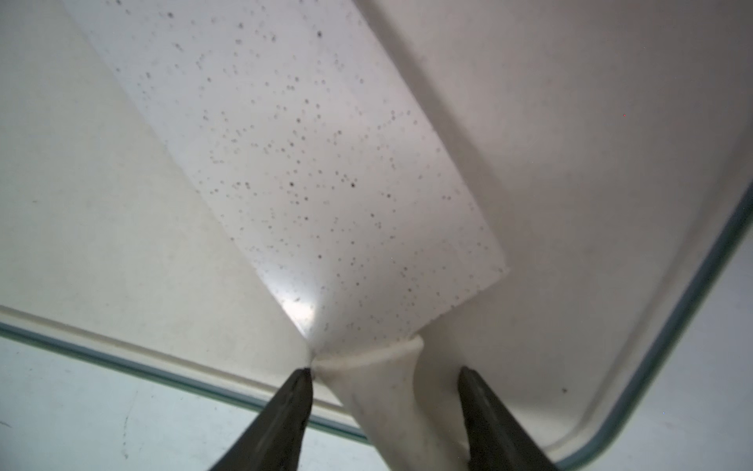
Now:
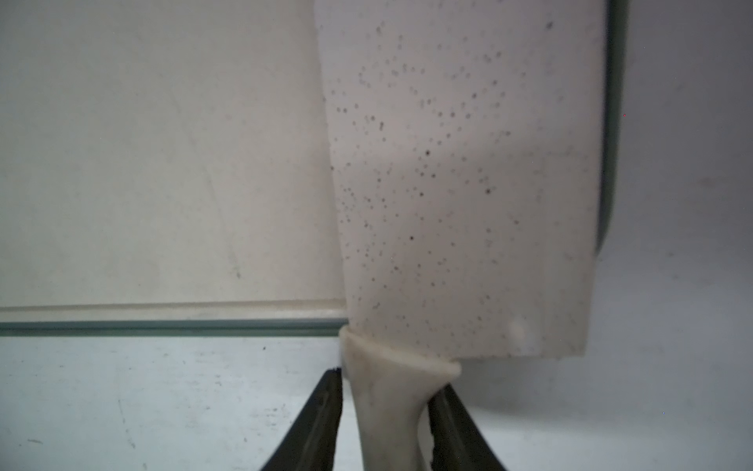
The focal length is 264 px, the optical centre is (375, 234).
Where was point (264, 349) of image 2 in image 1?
hidden
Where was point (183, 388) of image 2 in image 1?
[205, 427]
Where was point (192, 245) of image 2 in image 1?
[274, 332]
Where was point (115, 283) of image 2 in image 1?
[175, 331]
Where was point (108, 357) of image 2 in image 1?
[133, 381]
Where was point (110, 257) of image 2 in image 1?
[180, 309]
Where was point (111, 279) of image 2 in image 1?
[172, 326]
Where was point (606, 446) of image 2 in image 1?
out of view
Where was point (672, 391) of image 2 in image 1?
out of view
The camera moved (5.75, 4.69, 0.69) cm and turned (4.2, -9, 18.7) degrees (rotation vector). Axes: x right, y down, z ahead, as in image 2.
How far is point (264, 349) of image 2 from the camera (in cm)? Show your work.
Match in image 1: hidden, so can't triangulate
Depth ≈ 10.4 cm
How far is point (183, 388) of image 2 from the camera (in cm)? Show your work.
Match in image 1: (205, 427)
Lens distortion: small, but non-square pixels can throw off triangulation
Depth ≈ 11.7 cm
